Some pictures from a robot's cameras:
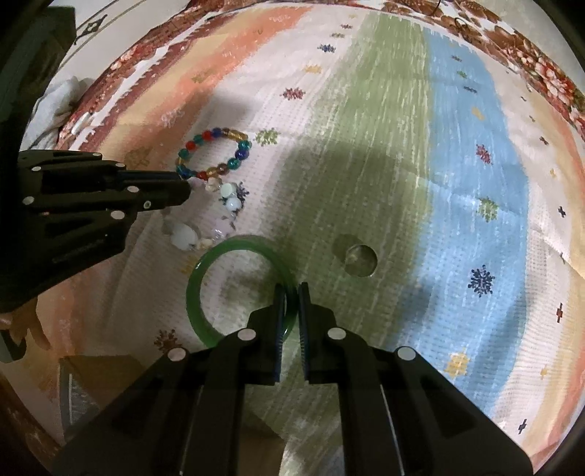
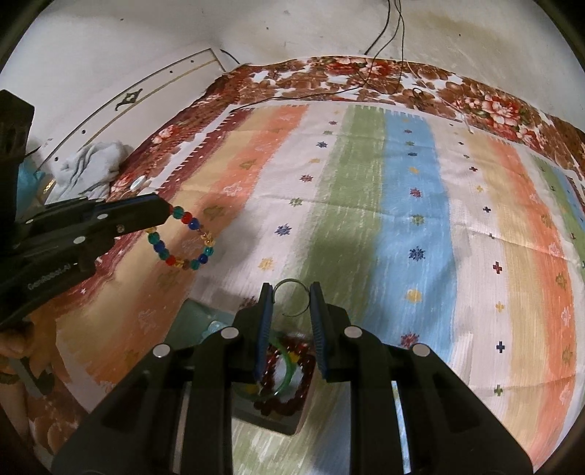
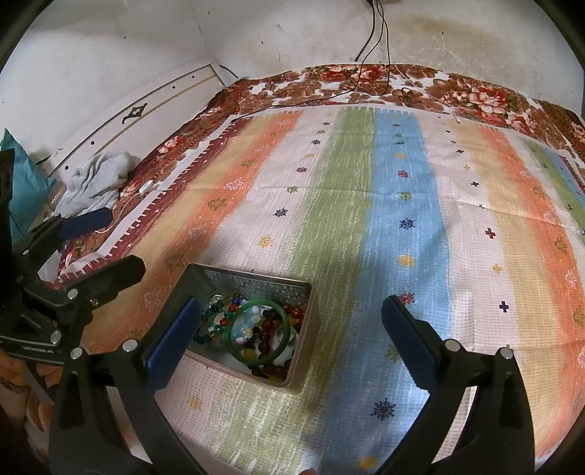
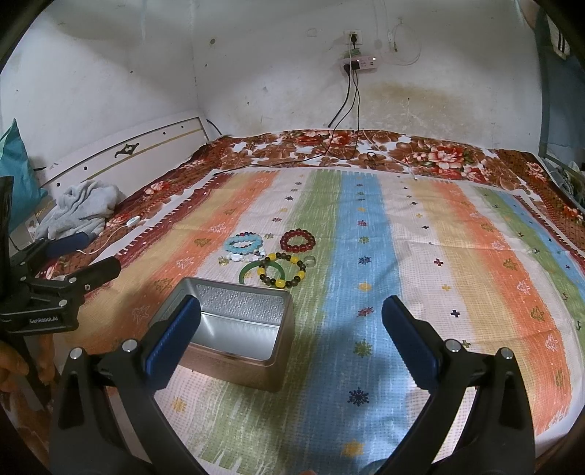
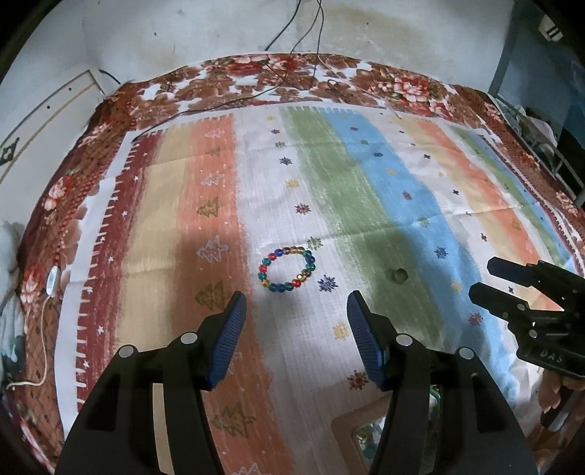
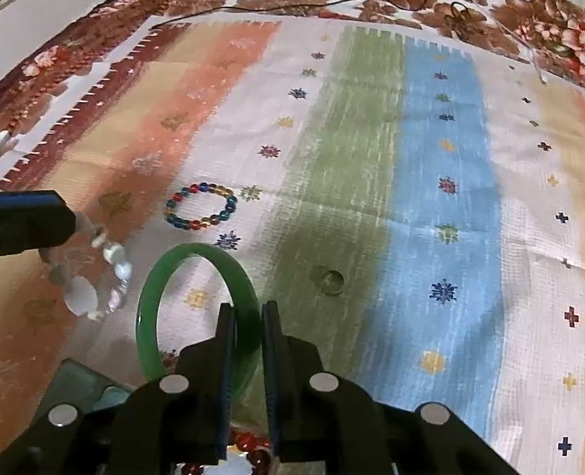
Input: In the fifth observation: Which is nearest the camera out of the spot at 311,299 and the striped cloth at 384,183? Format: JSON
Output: {"answer": "spot at 311,299"}
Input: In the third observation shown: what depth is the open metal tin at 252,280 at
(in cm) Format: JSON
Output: {"answer_cm": 20.8}
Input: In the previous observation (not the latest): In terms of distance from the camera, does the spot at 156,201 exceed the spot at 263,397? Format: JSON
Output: {"answer": true}
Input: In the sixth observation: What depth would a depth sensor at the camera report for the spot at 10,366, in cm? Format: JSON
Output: {"answer_cm": 22.3}
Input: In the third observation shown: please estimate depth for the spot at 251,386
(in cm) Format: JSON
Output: {"answer_cm": 18.9}
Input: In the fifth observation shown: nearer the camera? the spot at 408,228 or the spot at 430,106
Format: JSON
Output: {"answer": "spot at 408,228"}
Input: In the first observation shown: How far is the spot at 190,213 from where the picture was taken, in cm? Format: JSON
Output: {"answer_cm": 15.6}
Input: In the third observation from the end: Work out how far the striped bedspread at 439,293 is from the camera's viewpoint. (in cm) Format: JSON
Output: {"answer_cm": 28.2}
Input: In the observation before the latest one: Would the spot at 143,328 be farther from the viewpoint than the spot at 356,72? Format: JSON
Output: {"answer": false}
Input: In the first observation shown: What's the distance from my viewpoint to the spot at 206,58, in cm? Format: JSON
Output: {"answer_cm": 23.8}
